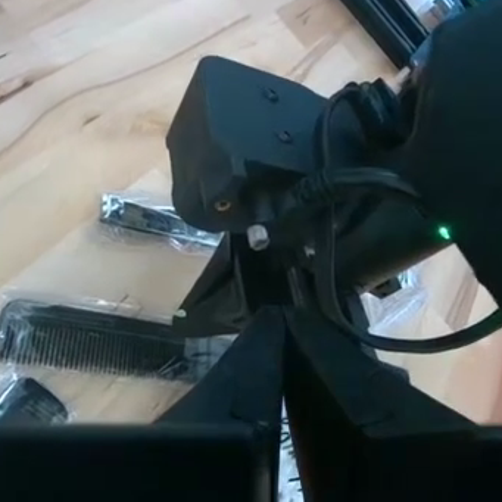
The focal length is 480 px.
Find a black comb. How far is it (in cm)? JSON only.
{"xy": [50, 334], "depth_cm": 22.7}
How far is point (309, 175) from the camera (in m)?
0.132
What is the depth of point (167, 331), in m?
0.257
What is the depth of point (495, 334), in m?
0.419
